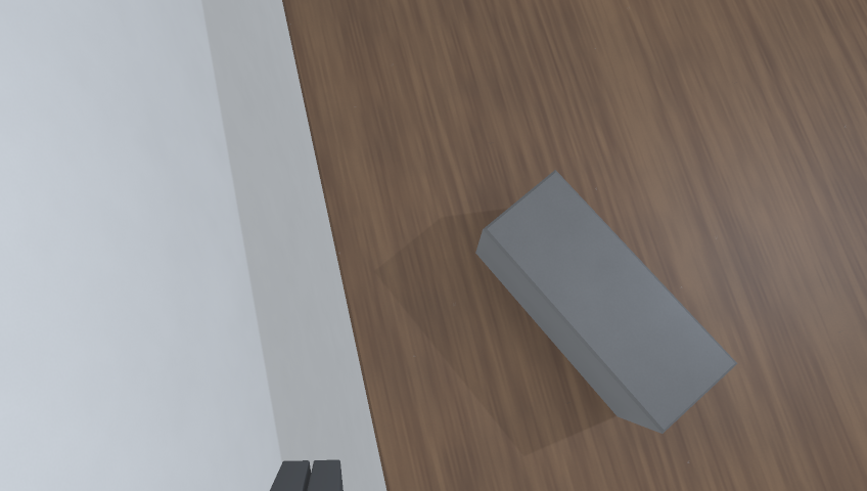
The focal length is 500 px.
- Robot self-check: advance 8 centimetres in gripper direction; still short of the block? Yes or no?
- yes
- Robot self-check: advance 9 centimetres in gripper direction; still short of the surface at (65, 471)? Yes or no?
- no
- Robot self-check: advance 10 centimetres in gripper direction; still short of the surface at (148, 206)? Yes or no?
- yes
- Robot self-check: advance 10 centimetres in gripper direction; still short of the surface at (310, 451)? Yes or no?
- yes
